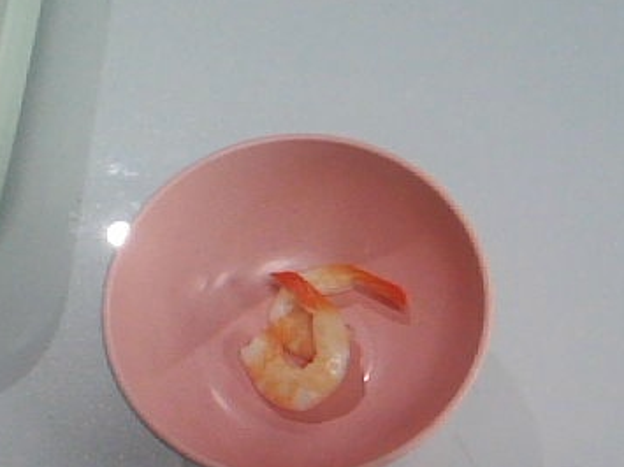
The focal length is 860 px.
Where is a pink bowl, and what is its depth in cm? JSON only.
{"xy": [276, 202], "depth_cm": 34.1}
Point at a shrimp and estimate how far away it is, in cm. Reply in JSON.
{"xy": [296, 387], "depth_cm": 33.1}
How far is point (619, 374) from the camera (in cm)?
34.4
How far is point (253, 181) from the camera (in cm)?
33.4
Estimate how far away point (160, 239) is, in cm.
32.4
